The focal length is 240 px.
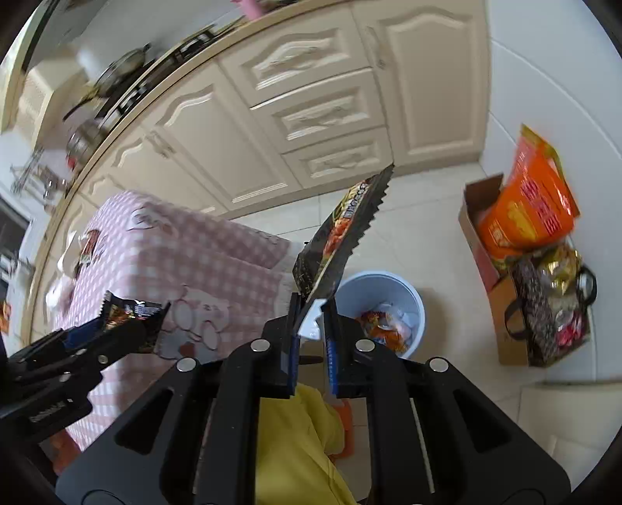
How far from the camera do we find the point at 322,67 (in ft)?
1.821

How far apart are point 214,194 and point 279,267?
2.431 feet

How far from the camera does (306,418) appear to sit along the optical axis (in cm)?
31.3

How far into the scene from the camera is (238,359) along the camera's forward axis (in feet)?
0.229

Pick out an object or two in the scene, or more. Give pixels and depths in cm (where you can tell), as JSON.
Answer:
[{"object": "trash bin", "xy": [411, 299], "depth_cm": 52.7}, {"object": "flat black snack packet", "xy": [342, 232]}]

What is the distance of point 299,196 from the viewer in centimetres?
108.6

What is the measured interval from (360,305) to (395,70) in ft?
2.340

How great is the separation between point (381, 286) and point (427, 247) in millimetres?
311

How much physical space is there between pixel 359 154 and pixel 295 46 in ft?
1.554

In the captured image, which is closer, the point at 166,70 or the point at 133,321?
the point at 133,321

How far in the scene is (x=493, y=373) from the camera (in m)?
0.507

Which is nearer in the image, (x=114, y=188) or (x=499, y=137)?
(x=499, y=137)

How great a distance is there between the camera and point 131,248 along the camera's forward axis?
0.213 meters

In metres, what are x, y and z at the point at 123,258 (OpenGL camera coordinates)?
(-0.213, -0.021, -0.208)

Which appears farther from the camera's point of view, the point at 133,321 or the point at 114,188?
the point at 114,188

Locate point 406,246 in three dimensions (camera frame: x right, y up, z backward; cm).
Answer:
(34.1, -2.4, -83.2)

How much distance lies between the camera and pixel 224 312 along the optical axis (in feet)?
0.859

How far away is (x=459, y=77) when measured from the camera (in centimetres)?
52.4
